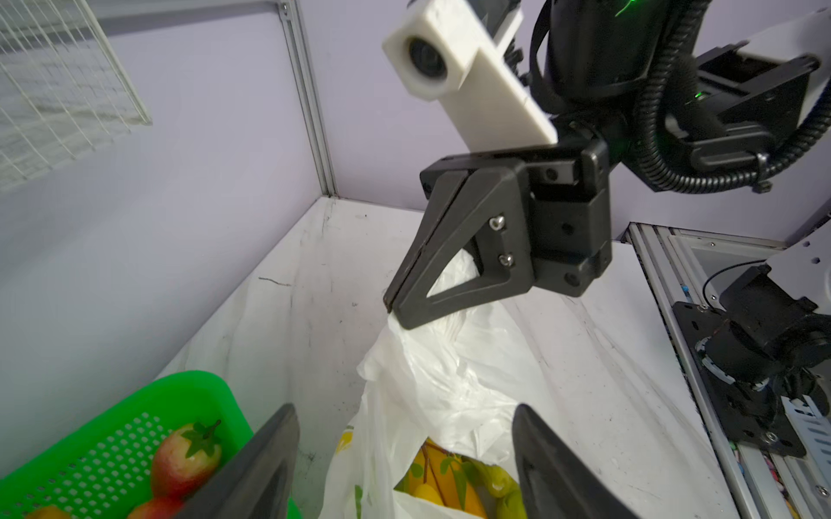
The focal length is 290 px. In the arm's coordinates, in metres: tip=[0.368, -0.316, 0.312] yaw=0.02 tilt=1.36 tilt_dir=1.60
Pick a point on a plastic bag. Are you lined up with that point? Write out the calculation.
Plastic bag: at (451, 373)
Spot straight below the gripper: below the image
Error right in the image ≈ 0.020 m
Error up in the image ≈ 0.032 m
Image right, in the arm's axes = (cos(yaw), sin(yaw)) = (cos(0.02), sin(0.02)) = (1.000, 0.020)
Image up, in the arm's axes = (-sin(yaw), cos(yaw)) = (-0.020, 1.000)
Move = error right * image right + error up * image up = 0.020 * (1.000, 0.020) + 0.032 * (-0.020, 1.000) = (0.019, 0.032) m
Goal = tip + move = (0.368, -0.316) + (0.019, 0.032) = (0.387, -0.284) m
Length of the move = sqrt(0.019^2 + 0.032^2) = 0.037 m
Lined up (within 0.02 m)? 0.037 >= 0.02, so no
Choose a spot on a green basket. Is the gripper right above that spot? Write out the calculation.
Green basket: at (91, 474)
Spot straight below the gripper: below the image
Error right in the image ≈ -0.314 m
Error up in the image ≈ 0.060 m
Image right, in the arm's axes = (cos(yaw), sin(yaw)) = (cos(0.02), sin(0.02)) = (1.000, 0.020)
Image up, in the arm's axes = (-sin(yaw), cos(yaw)) = (-0.020, 1.000)
Move = error right * image right + error up * image up = -0.314 * (1.000, 0.020) + 0.060 * (-0.020, 1.000) = (-0.315, 0.054) m
Goal = tip + move = (0.368, -0.316) + (-0.315, 0.054) = (0.053, -0.262) m
Length of the move = sqrt((-0.315)^2 + 0.054^2) = 0.320 m
Lined up (within 0.02 m)? 0.320 >= 0.02, so no
